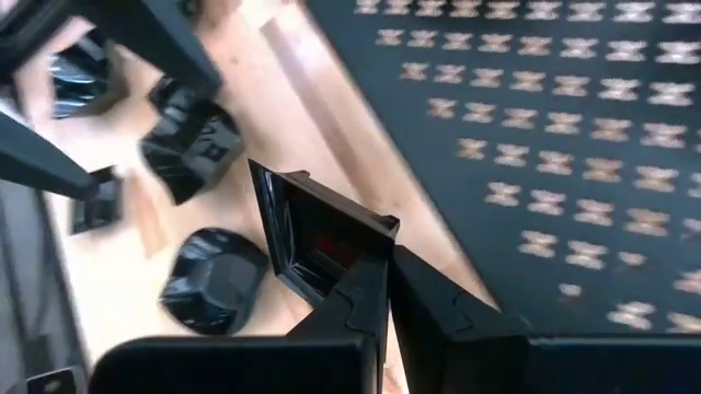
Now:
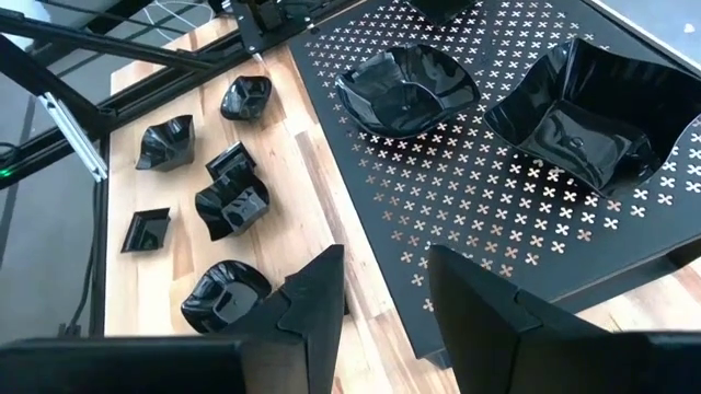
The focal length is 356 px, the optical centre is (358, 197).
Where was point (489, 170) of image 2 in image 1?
out of view
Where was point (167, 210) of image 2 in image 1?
[112, 169]
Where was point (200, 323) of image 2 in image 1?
[192, 314]
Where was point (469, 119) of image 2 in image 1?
out of view
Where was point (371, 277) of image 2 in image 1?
[414, 219]
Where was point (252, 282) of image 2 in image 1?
[243, 250]
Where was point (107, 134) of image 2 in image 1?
[12, 75]
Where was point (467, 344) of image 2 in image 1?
on the gripper
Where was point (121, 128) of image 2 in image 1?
[25, 65]
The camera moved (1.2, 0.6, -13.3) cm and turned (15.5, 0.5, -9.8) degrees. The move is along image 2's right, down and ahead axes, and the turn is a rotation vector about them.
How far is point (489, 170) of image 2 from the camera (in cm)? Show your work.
Match in image 1: out of view, so can't triangulate
Estimated depth ~ 23.3 cm
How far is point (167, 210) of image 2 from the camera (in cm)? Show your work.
Match in image 1: (112, 169)
Lens distortion: small
With the camera's turn undone = (112, 169) rotated by (-15.5, -0.5, 9.8) degrees = (108, 223)
Shift in x = 108 - 167 = -59 px
Pixels from centre = 108 - 358 = -250 px
Depth = (focal length * move right - pixels from centre * move ahead) / shift = (356 * 1.2 - (-250) * (-13.3)) / (-59) = (427.2 - 3325) / (-59) = -2897.8 / (-59) = 49.1 cm
